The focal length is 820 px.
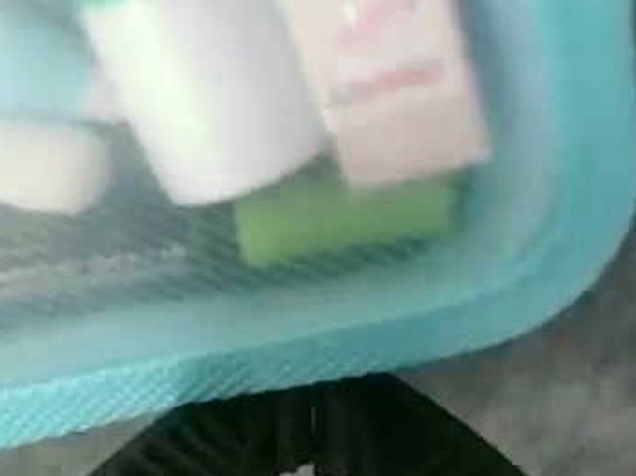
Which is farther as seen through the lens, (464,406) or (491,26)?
(464,406)

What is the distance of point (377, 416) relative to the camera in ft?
0.359

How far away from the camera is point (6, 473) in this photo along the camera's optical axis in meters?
0.136

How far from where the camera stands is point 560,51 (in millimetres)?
100

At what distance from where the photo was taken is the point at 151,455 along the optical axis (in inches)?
4.07

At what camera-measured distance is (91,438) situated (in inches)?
5.23

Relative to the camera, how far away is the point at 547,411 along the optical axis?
12.0 cm

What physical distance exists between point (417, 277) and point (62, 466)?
0.065 m

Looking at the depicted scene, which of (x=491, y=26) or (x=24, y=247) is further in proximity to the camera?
(x=24, y=247)

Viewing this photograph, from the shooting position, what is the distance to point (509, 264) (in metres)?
0.112

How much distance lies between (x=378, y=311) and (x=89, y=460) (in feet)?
0.178

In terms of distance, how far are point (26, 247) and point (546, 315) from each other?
0.246 ft

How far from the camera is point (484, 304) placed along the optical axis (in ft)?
0.369

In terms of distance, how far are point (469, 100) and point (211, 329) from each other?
1.92 inches

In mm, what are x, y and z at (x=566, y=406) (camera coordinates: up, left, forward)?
(-25, -37, 119)

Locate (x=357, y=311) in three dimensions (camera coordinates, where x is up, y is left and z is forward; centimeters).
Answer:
(-1.1, -0.6, 11.7)

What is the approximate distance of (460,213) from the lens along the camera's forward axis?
0.371 ft

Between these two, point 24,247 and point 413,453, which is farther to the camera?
point 24,247

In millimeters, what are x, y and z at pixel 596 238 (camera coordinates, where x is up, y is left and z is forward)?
(0, -37, 108)

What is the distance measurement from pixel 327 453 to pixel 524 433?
3.0 centimetres
